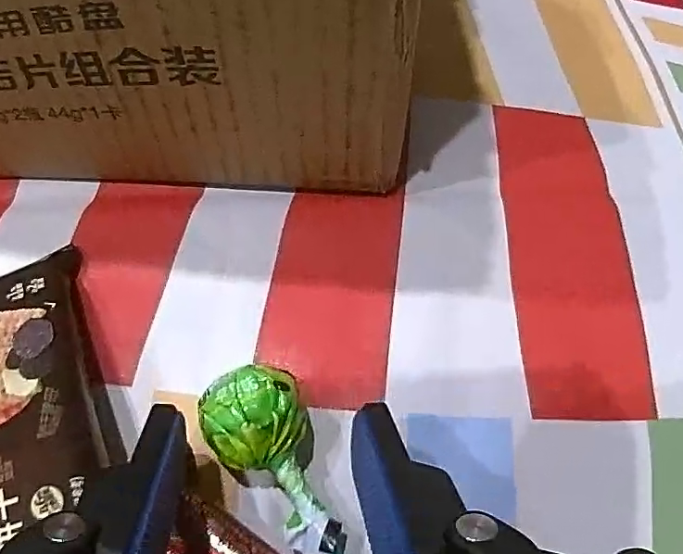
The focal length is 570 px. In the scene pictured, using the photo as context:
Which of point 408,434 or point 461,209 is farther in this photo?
point 461,209

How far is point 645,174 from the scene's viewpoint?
19.1 centimetres

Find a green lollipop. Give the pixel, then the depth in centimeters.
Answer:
(254, 416), 12.2 centimeters

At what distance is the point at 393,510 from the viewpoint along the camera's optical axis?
3.41 inches

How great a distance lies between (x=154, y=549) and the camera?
0.263 feet

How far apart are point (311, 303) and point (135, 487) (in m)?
0.085

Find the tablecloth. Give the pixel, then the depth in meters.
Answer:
[565,220], 0.179 meters

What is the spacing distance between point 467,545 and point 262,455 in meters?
0.060

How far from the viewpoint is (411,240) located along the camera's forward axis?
0.570 ft

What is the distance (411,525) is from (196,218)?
124 millimetres

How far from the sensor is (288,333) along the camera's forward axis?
0.518ft

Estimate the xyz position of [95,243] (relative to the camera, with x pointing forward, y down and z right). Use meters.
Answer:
(0.171, -0.011, -0.078)

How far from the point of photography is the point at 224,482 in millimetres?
136

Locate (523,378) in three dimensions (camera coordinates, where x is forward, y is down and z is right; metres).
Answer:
(0.152, 0.028, 0.051)

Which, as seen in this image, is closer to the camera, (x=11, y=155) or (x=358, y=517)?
(x=358, y=517)

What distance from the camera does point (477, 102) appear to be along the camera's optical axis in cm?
20.5

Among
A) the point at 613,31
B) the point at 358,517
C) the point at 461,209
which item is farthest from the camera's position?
the point at 613,31

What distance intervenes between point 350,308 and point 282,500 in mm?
57

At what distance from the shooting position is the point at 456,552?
0.076 metres
